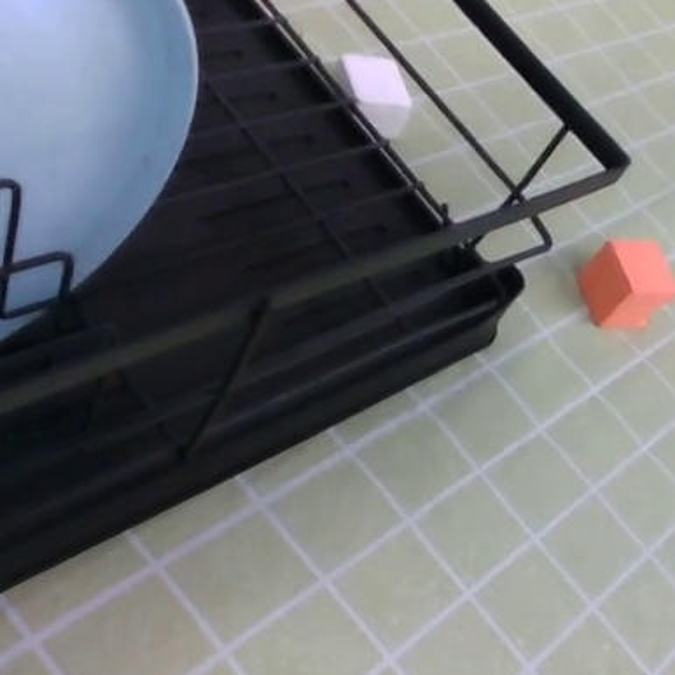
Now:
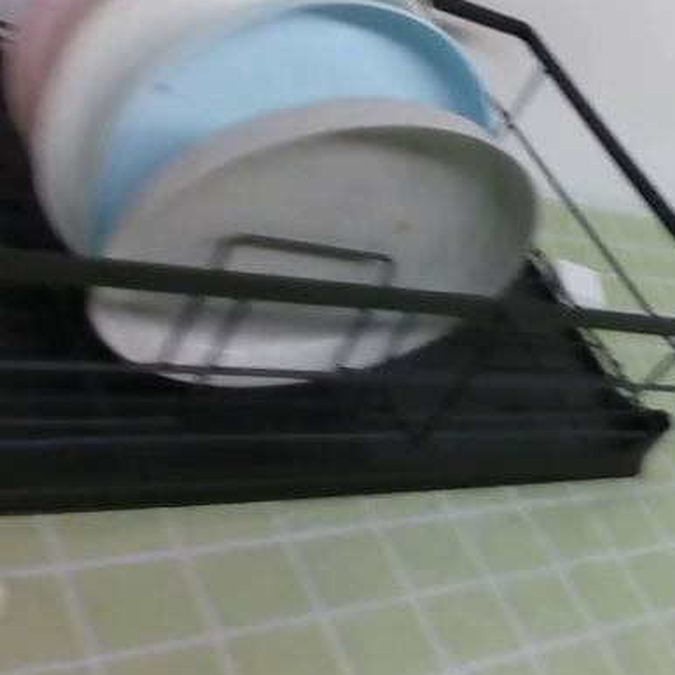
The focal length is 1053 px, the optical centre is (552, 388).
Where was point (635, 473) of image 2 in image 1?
[491, 341]
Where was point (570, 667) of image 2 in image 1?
[444, 656]
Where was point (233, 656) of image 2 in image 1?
out of view
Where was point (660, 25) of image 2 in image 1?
out of view
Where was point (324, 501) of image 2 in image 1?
[78, 557]
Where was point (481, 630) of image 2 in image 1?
[326, 657]
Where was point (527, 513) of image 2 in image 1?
[358, 457]
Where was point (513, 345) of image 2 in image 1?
[298, 211]
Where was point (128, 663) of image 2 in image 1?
out of view
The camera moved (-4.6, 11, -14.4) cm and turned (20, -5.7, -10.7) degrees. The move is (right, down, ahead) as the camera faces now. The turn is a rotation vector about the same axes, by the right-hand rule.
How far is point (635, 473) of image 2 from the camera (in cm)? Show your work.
In image 1: (491, 341)
Lens distortion: small
Without the rotation = (491, 341) rotated by (-20, 5.7, 10.7) degrees = (571, 716)
Disparity in y = 716 − 473 = 243 px
Pixels from centre = 716 − 388 = 328 px
Depth = (focal length × move down − pixels from centre × move ahead) / disparity = (1053 × 11 − 328 × (-14.4)) / 243 = (11583 − (-4723.2)) / 243 = 16306.2 / 243 = 67.1 cm
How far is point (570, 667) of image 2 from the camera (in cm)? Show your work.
In image 1: (444, 656)
Lens distortion: small
Without the rotation = (444, 656) rotated by (-20, 5.7, 10.7) degrees = (447, 1078)
Disparity in y = 1078 − 667 = 411 px
Pixels from centre = 1078 − 388 = 690 px
Depth = (focal length × move down − pixels from centre × move ahead) / disparity = (1053 × 11 − 690 × (-14.4)) / 411 = (11583 − (-9936)) / 411 = 21519 / 411 = 52.4 cm
